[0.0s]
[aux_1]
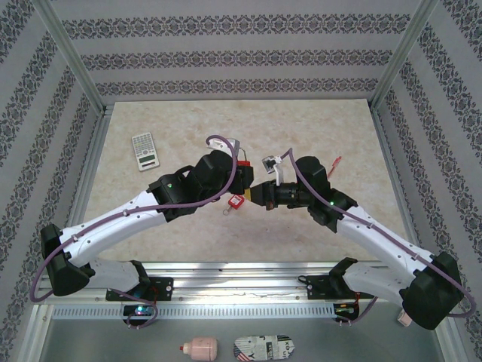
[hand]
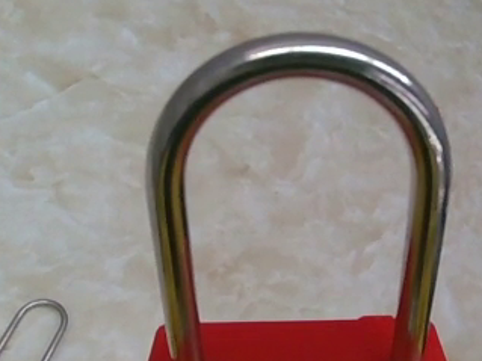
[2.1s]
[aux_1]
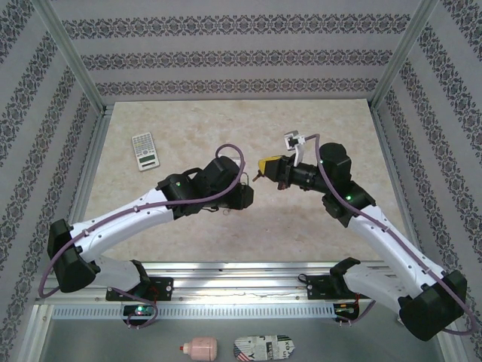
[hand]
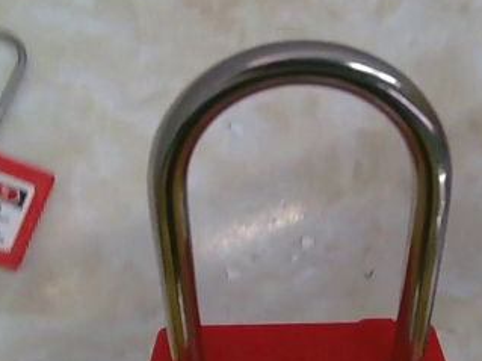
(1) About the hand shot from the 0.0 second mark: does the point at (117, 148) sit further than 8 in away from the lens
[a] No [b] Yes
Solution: [b]
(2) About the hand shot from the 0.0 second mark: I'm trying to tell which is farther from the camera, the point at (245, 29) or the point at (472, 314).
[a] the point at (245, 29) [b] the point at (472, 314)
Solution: [a]
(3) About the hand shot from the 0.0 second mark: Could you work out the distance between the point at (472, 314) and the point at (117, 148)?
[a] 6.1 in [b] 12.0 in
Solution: [b]
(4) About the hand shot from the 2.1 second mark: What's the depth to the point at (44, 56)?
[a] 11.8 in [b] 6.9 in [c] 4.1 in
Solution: [a]
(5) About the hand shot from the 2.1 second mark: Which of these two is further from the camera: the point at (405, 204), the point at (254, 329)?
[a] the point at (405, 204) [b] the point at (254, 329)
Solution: [a]
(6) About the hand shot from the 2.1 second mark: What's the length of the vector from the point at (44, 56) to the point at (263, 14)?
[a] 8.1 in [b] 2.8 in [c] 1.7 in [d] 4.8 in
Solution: [d]
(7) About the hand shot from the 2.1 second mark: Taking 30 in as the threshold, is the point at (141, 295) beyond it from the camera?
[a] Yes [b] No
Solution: [b]
